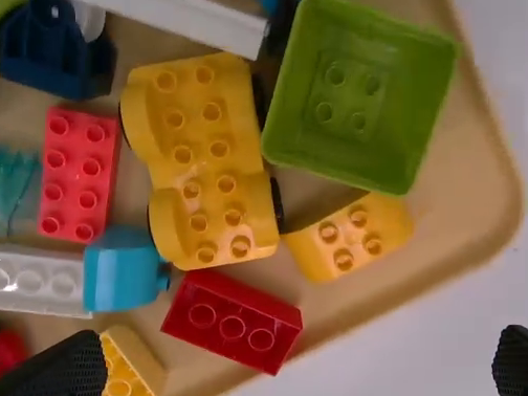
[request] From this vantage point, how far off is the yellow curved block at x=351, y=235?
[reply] 20.0 centimetres.
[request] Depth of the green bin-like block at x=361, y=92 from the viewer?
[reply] 17.9 centimetres.
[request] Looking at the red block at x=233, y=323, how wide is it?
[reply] 3.8 centimetres.
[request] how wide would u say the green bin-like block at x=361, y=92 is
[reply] 6.5 centimetres.
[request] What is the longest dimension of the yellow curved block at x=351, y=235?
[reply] 6.1 centimetres.
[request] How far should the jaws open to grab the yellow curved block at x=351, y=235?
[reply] 3.2 centimetres.
